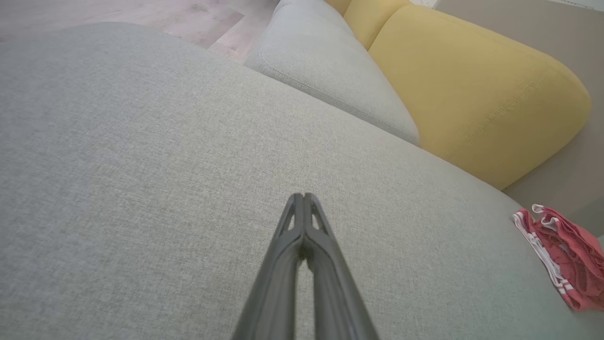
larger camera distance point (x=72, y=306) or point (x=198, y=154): point (x=198, y=154)
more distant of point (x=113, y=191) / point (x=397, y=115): point (x=397, y=115)
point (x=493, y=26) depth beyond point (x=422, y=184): 67cm
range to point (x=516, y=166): 67cm
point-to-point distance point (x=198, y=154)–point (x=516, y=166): 87cm
